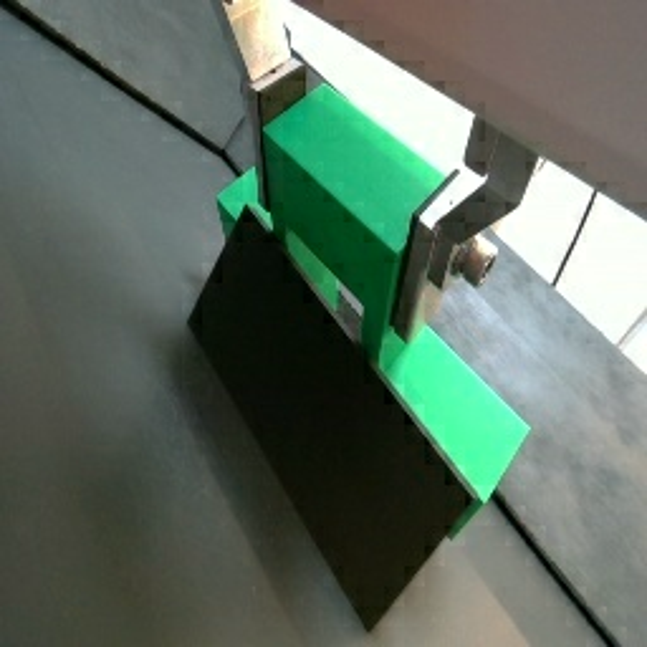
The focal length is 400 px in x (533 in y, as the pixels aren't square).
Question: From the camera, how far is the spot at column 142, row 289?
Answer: 6.7 inches

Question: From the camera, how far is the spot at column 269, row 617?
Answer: 4.1 inches

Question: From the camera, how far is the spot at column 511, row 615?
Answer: 8.1 inches

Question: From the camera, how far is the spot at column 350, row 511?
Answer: 5.3 inches

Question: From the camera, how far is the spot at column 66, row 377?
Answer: 4.4 inches

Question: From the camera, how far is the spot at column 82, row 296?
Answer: 5.5 inches

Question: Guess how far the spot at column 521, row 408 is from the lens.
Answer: 14.0 inches

